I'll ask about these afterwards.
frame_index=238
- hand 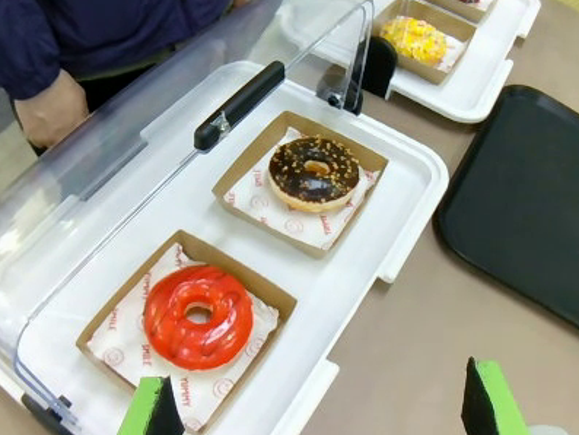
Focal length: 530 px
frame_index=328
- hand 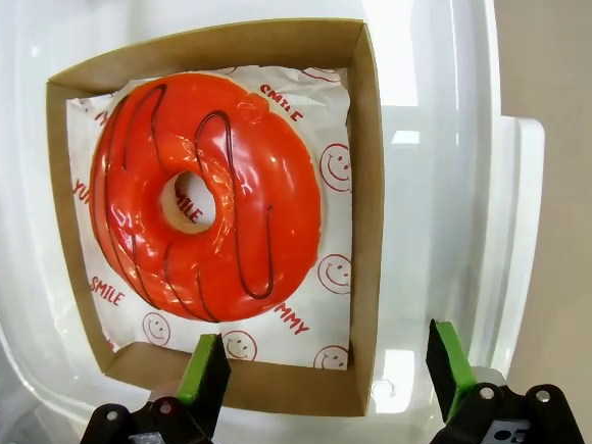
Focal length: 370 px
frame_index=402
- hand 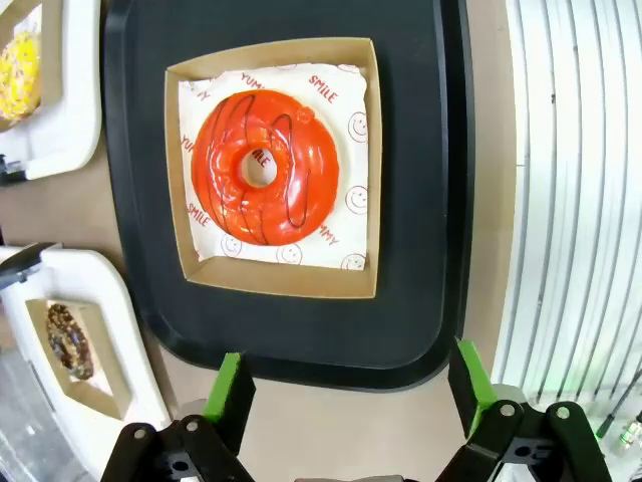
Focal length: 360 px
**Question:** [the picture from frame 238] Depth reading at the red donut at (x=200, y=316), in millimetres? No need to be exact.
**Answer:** That's 433 millimeters.

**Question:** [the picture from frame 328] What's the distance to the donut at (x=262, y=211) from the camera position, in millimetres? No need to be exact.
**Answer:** Maybe 112 millimeters.

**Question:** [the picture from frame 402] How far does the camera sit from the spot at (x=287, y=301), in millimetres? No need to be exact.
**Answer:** 266 millimeters.

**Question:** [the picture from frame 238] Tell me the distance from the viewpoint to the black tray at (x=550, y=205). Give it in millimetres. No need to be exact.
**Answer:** Estimated at 589 millimeters.

